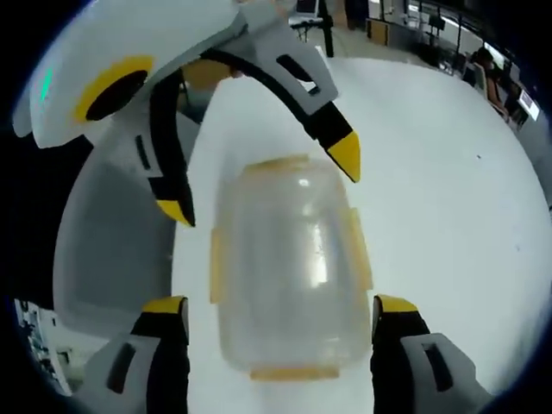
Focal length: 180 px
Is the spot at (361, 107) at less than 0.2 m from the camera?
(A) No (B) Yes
A
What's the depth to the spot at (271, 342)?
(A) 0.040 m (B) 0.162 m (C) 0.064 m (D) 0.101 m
B
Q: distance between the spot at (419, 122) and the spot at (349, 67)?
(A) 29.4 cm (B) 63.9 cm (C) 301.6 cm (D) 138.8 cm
A
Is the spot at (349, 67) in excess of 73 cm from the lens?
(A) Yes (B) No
B
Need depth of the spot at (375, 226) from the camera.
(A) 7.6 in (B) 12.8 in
A
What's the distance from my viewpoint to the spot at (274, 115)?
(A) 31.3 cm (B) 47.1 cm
A
